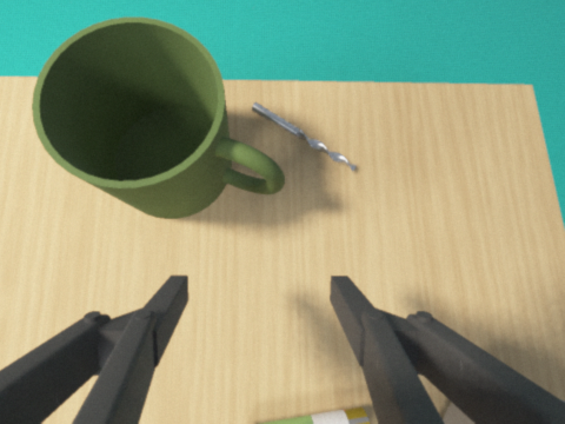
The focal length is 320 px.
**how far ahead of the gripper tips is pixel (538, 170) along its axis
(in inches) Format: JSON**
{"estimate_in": 4.4}

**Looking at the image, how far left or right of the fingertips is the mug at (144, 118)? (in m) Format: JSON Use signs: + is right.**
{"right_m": -0.082}

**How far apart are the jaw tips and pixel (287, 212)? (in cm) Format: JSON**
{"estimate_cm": 9.3}

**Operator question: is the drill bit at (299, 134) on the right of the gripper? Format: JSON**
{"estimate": true}

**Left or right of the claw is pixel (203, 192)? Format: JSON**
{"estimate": "left"}

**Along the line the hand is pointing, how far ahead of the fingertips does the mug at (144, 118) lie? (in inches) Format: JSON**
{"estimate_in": 4.2}

